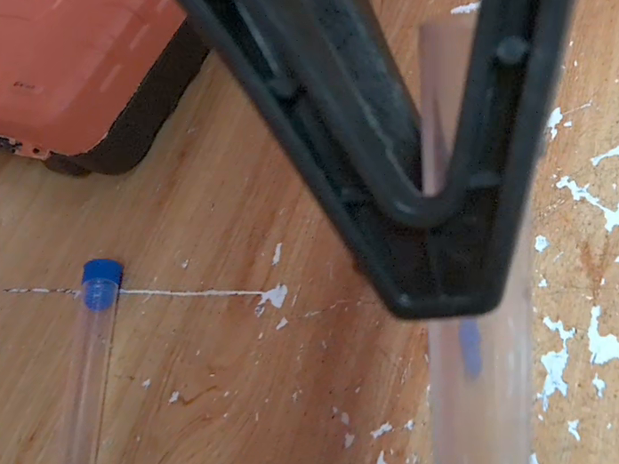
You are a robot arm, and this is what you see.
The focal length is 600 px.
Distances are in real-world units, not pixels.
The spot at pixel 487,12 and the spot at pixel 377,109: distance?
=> around 22 millimetres
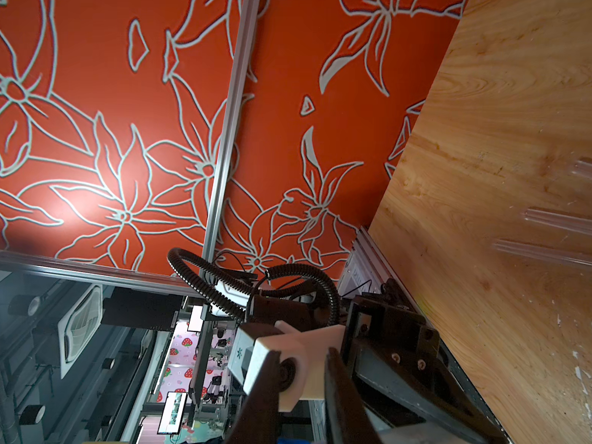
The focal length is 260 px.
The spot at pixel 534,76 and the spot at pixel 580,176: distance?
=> around 163 millimetres
